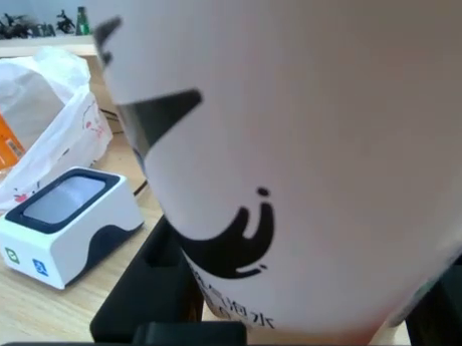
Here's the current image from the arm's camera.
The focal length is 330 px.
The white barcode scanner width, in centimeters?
Roughly 14.1 cm.
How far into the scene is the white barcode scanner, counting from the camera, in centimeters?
Roughly 30.3 cm.
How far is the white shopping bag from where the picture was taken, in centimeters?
Roughly 59.5 cm.
